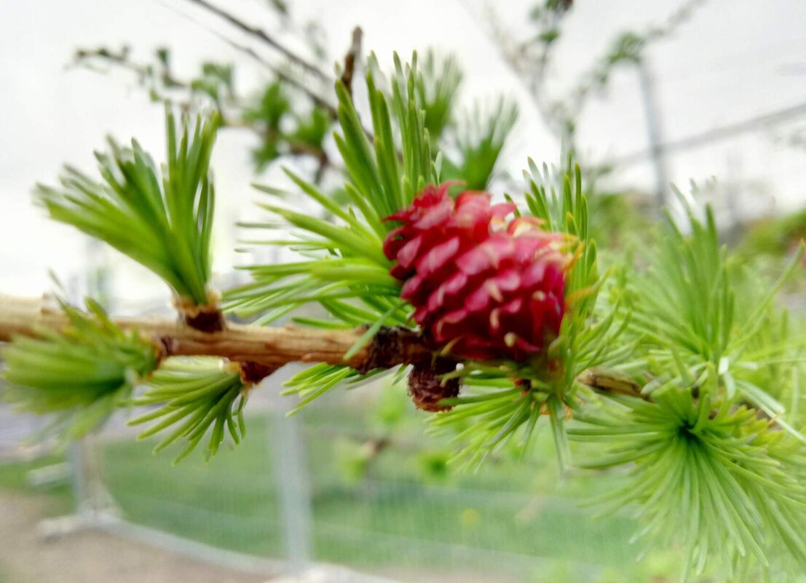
> Find the distance between the brown bud @ <432, 385> and the camera. Use cm. Digits only.
10.8
> Find the distance between point <662, 306> and the camera. Use cm. Digits only.
14.9
> Find the distance between the conifer sprig @ <355, 226> and the camera. Use cm. Digits only.
10.5
> Find the distance between point <158, 338> and the camera. Use cm. Digits only.
9.7
> Find the distance between the brown twig @ <352, 60> and the camera. Use cm. Digits only.
14.4
> Find the distance between point <718, 307> and the camera. Use cm. Digits only.
13.9
> How far off is point <435, 280> from whoever took this picture? Use cm. Digits only.
10.3
